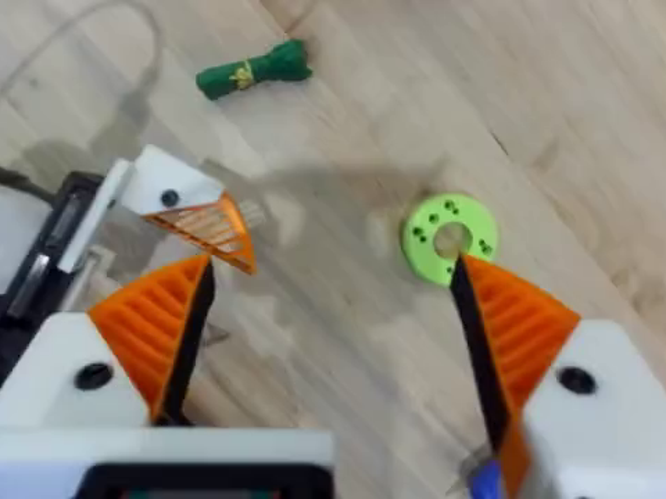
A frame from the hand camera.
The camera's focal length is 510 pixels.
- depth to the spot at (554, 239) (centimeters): 50.9
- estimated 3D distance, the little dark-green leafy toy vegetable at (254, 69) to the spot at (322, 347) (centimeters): 26.9
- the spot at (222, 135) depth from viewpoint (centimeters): 46.6
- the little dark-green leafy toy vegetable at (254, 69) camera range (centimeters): 44.0
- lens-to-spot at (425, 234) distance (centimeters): 47.6
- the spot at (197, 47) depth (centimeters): 45.2
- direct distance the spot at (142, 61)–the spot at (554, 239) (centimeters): 42.6
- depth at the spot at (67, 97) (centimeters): 44.8
